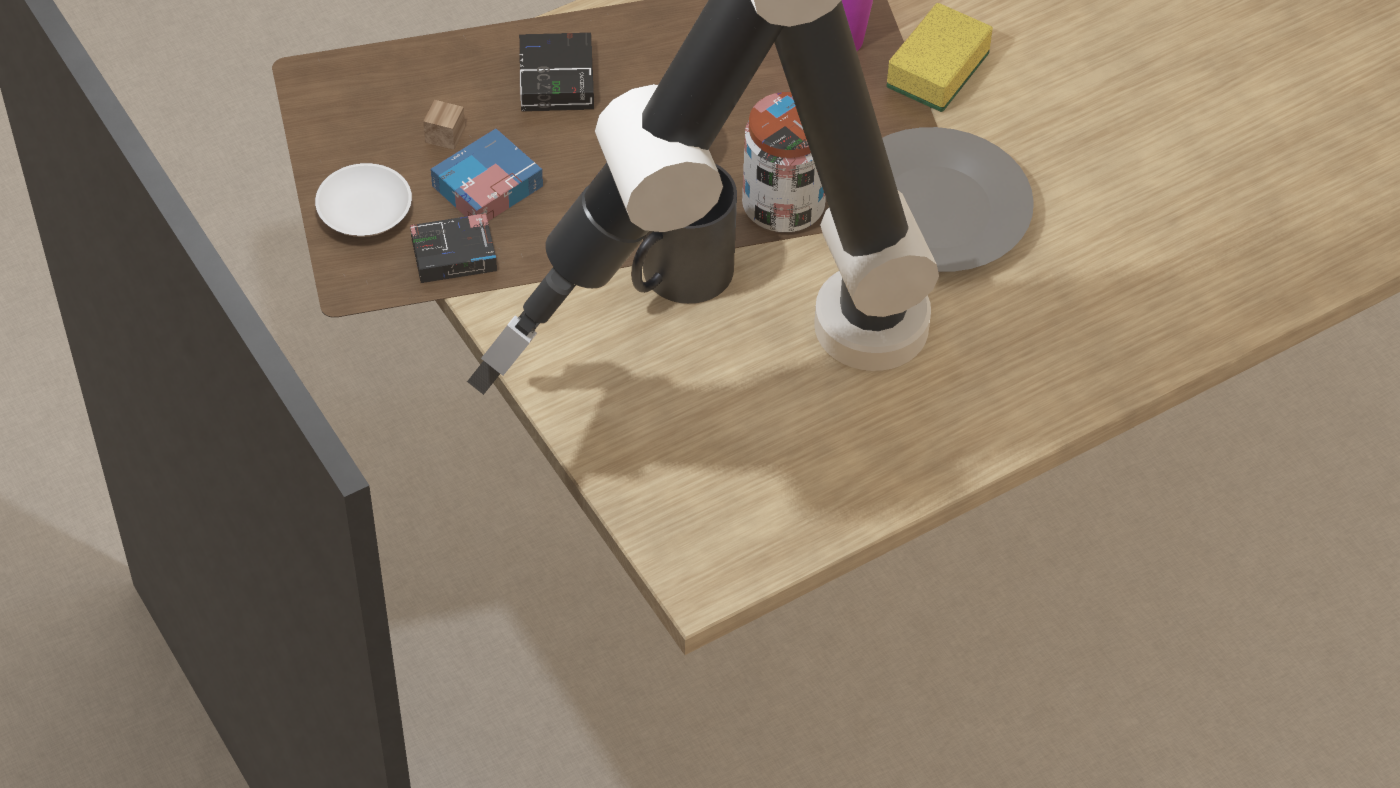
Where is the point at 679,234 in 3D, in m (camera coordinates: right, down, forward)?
(-0.019, -0.148, 2.545)

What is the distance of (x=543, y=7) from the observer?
3.79 meters

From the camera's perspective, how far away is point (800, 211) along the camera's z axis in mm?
2652

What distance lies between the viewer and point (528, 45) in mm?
2792

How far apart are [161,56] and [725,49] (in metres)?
1.72

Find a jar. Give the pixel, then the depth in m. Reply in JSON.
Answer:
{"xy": [779, 168], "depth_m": 2.601}

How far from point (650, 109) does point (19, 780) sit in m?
1.26

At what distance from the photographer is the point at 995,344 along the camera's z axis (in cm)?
260.2

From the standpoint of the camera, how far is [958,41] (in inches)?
109.77

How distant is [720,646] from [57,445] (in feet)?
2.78

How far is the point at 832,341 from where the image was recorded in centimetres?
256.8

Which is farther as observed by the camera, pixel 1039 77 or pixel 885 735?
pixel 885 735

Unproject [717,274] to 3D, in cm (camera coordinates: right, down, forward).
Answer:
(1.7, -11.3, 260.4)

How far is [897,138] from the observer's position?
2737 mm

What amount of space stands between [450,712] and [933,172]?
863mm

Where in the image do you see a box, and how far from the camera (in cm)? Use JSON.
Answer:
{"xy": [556, 72], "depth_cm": 276.9}

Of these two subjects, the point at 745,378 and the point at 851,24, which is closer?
the point at 745,378

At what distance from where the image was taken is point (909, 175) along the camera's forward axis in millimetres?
2723
